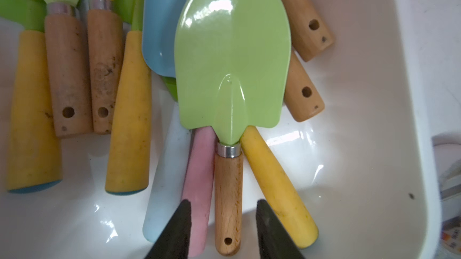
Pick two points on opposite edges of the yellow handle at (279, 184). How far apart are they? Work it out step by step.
Real size: about 2.2 cm
Endpoints: (264, 194), (289, 179)
Size in pixels = sqrt((289 - 264)^2 + (194 - 179)^2) = 29 px
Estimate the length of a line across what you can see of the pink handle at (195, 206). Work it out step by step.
Real size: about 9.6 cm
Endpoints: (190, 256), (204, 127)
Size in pixels = sqrt((204 - 190)^2 + (256 - 127)^2) = 130 px
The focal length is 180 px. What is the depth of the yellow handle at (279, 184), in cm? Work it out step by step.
Distance from the camera = focal length * real size / size in pixels = 180 * 2.2 / 29 = 13.7 cm
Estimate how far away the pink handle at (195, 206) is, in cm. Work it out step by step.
Distance from the camera = focal length * real size / size in pixels = 180 * 9.6 / 130 = 13.3 cm
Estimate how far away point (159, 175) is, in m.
0.13
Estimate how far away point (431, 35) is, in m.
0.15
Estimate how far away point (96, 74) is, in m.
0.12
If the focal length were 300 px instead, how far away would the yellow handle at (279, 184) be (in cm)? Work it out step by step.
Distance from the camera = focal length * real size / size in pixels = 300 * 2.2 / 29 = 22.8 cm
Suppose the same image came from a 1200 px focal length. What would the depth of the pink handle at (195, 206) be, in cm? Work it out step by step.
Distance from the camera = focal length * real size / size in pixels = 1200 * 9.6 / 130 = 88.6 cm
